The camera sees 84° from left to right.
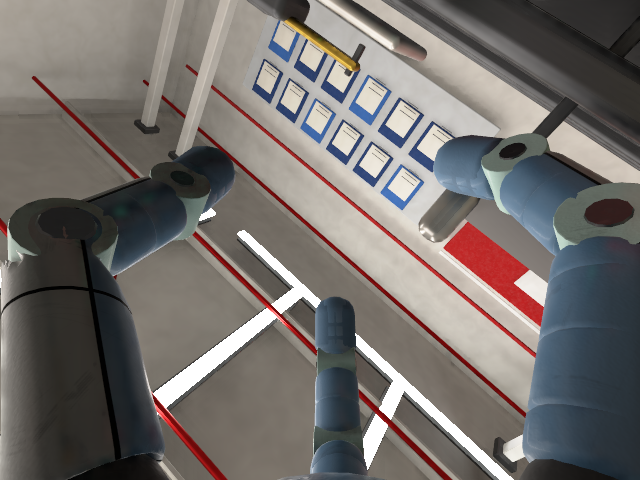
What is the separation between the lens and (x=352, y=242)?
6.85 m

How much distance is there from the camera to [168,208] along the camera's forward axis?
0.291ft

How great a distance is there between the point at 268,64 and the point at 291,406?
5.50 metres

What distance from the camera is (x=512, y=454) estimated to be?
499.5 centimetres

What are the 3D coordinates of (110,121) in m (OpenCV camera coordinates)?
(-4.064, -2.299, 6.866)

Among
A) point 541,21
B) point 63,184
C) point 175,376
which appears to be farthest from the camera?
point 63,184

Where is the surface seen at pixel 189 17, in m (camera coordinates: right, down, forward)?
(-2.572, -4.385, 6.975)

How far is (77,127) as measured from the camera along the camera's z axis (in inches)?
240.62

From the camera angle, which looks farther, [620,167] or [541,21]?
[620,167]

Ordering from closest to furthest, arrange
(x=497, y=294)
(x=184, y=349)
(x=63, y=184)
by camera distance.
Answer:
(x=184, y=349), (x=63, y=184), (x=497, y=294)

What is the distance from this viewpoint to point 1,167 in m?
4.90

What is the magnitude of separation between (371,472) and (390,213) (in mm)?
3894

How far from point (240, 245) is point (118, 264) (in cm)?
616.3

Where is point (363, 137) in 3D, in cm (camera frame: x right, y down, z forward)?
(71.4, -168.2, 581.0)

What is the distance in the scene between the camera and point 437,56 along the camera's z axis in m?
5.17

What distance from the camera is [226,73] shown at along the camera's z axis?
23.286ft

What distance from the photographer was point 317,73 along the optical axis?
19.188 feet

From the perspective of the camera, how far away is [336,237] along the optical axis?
699.7cm

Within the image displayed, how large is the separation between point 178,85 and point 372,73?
15.366 ft

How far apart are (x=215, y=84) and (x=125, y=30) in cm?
173.4

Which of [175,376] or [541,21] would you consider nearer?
[541,21]

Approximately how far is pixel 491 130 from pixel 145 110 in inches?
233.04

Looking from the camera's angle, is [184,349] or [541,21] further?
[184,349]
